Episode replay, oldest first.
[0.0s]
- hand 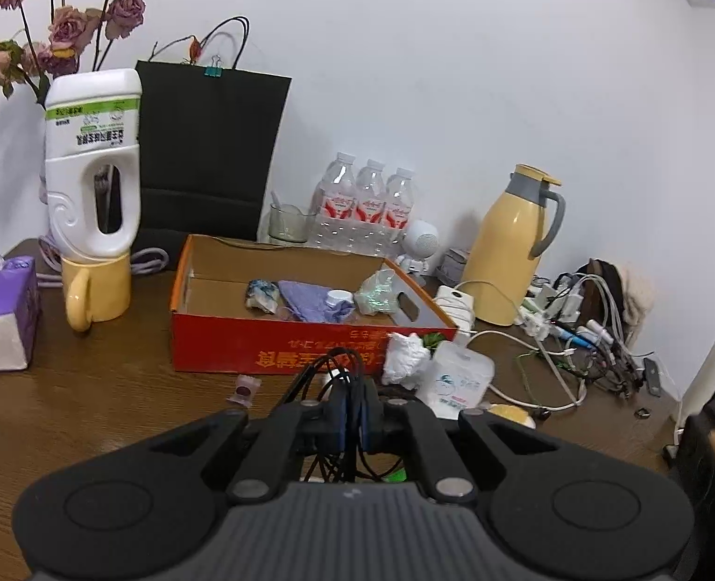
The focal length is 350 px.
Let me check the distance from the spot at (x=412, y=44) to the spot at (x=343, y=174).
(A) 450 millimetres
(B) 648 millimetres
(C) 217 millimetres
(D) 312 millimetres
(D) 312 millimetres

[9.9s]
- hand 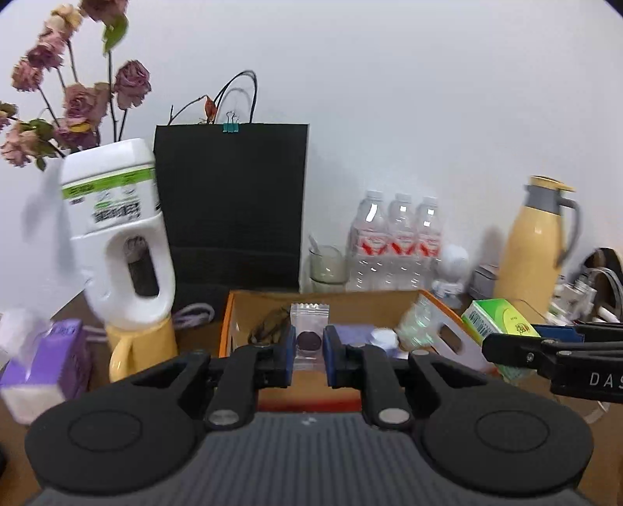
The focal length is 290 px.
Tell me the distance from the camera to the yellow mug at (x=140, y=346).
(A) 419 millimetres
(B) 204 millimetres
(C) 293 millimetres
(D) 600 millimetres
(C) 293 millimetres

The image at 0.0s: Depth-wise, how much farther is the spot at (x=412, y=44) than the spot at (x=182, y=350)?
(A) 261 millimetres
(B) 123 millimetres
(A) 261 millimetres

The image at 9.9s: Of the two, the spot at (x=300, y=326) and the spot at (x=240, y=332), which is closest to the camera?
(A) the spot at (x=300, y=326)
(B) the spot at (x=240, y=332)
(A) the spot at (x=300, y=326)

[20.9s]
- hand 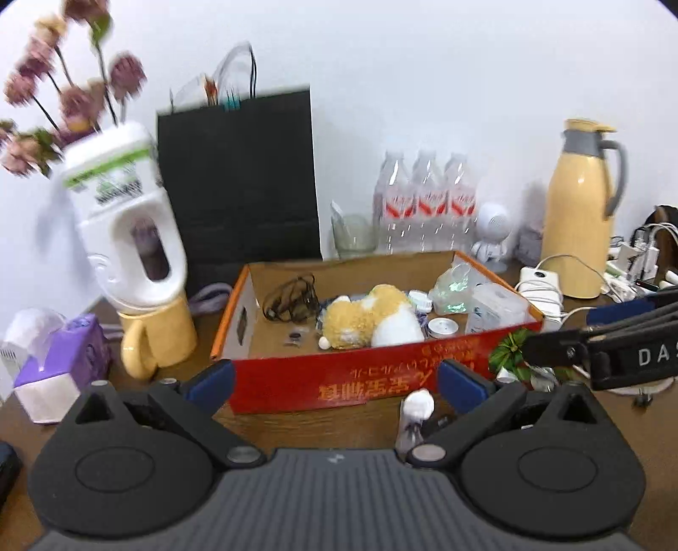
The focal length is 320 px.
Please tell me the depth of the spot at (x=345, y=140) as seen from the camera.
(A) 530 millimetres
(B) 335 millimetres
(A) 530 millimetres

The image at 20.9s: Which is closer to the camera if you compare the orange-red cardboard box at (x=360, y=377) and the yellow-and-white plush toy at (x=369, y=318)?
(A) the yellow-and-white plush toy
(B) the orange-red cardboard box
(B) the orange-red cardboard box

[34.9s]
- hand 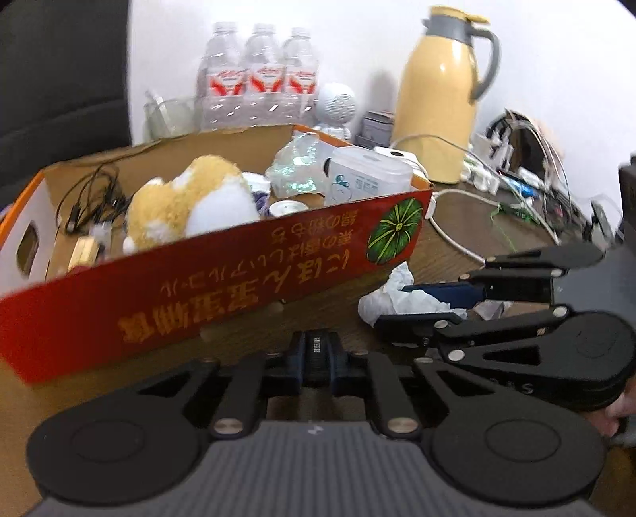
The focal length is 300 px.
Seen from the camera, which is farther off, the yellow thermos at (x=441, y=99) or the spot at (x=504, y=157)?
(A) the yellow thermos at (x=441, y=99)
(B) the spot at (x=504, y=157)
(B) the spot at (x=504, y=157)

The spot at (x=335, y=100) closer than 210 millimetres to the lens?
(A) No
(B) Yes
(A) No

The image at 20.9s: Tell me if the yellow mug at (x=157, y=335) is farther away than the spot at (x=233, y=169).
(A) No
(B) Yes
(A) No

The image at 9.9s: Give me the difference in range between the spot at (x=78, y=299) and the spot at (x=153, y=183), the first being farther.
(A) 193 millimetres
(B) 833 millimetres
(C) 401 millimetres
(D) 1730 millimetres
(A) 193 millimetres

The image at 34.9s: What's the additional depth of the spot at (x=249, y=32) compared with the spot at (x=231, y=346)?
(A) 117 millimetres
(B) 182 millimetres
(B) 182 millimetres

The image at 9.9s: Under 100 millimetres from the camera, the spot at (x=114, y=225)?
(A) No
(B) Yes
(A) No

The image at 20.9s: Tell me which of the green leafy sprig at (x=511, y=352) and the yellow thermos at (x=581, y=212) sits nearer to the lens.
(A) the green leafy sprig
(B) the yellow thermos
(A) the green leafy sprig

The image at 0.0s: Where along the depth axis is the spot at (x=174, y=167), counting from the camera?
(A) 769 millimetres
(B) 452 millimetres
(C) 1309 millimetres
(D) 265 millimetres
(B) 452 millimetres

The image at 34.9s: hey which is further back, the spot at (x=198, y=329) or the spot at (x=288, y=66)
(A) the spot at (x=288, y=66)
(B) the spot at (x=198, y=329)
(A) the spot at (x=288, y=66)

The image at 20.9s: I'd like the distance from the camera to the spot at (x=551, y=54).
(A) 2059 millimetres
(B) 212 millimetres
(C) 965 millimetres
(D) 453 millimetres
(D) 453 millimetres

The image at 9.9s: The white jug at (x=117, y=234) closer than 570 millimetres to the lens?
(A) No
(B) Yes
(B) Yes

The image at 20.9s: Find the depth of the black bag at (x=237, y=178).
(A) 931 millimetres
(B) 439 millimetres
(B) 439 millimetres

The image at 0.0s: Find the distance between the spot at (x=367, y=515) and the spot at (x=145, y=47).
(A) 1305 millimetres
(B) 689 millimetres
(B) 689 millimetres

